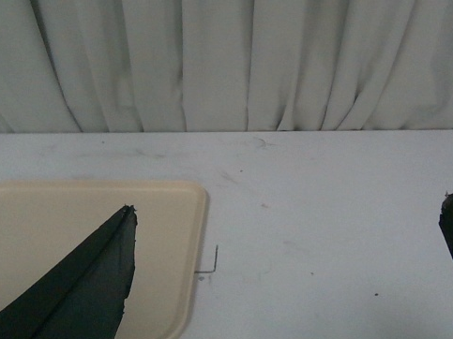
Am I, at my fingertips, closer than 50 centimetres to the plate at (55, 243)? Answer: Yes.
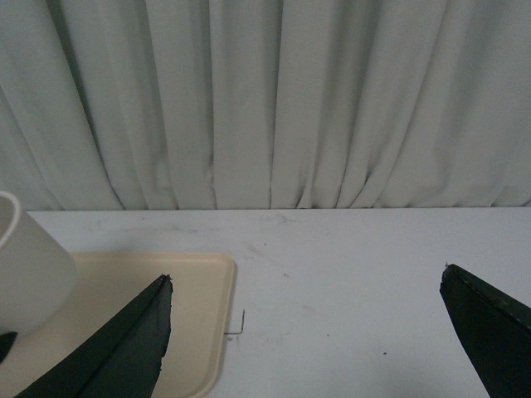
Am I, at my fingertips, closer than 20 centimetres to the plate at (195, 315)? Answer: No.
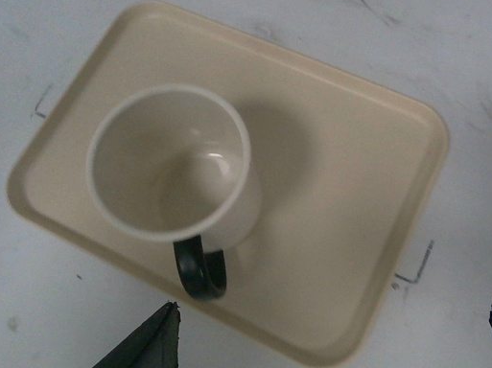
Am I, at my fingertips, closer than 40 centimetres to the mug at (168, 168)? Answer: Yes.
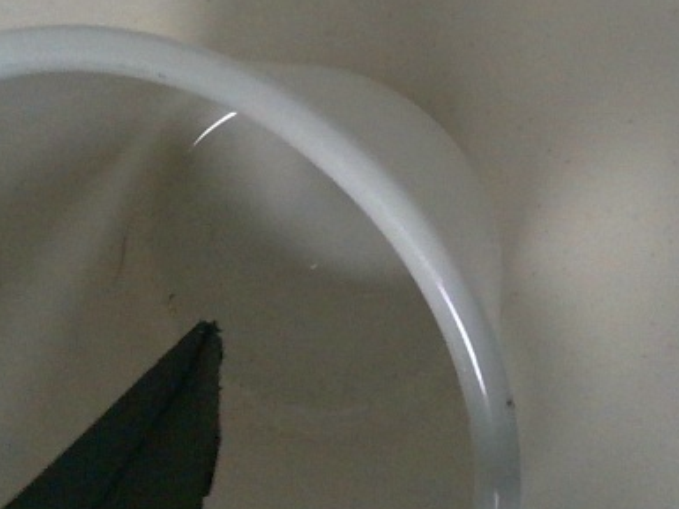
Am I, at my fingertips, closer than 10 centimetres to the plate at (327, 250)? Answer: Yes.
